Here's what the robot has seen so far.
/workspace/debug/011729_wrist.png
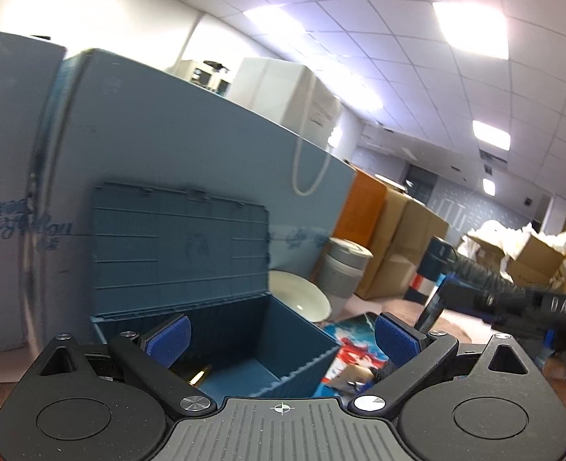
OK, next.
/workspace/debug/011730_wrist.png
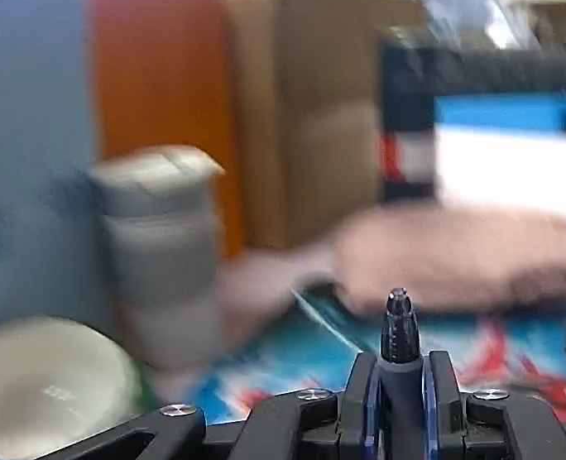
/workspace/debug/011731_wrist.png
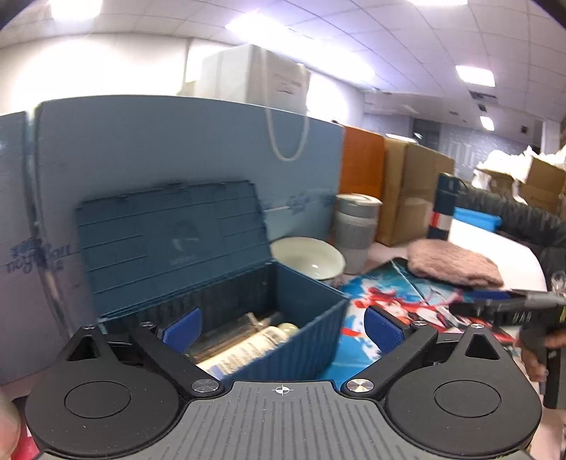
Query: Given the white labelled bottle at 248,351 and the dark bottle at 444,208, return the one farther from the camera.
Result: dark bottle
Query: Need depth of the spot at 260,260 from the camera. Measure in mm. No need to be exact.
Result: 297
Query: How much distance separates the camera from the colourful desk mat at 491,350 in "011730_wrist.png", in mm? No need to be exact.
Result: 431
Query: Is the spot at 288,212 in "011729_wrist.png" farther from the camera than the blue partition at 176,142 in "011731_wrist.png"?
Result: Yes
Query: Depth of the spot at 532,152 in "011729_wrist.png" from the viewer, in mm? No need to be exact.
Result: 2906
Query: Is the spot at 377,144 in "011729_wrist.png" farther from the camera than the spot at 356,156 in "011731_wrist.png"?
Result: Yes
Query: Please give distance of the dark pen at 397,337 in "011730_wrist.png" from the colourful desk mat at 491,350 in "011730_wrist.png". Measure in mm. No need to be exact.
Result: 341
